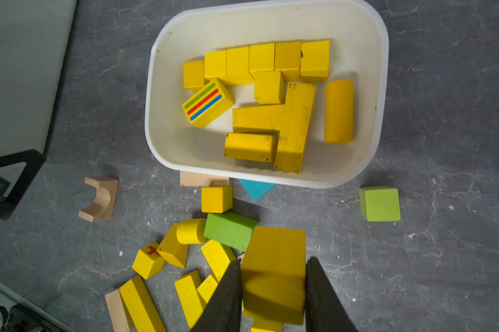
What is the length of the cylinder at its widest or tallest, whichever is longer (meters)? around 0.063 metres
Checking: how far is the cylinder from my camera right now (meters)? around 0.207 metres
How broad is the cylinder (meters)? around 0.029 metres
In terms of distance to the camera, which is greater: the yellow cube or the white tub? the yellow cube
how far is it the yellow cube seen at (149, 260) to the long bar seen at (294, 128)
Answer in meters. around 0.251 metres
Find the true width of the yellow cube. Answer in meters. around 0.038 metres
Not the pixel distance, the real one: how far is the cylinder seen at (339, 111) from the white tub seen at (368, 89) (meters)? around 0.033 metres
